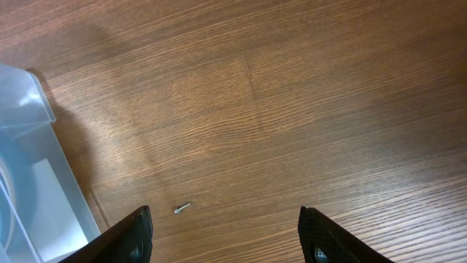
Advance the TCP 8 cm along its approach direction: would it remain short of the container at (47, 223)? Yes.
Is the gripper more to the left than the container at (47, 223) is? No.
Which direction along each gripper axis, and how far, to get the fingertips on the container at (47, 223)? Left: 23.6 cm, down: 16.2 cm and forward: 15.1 cm.
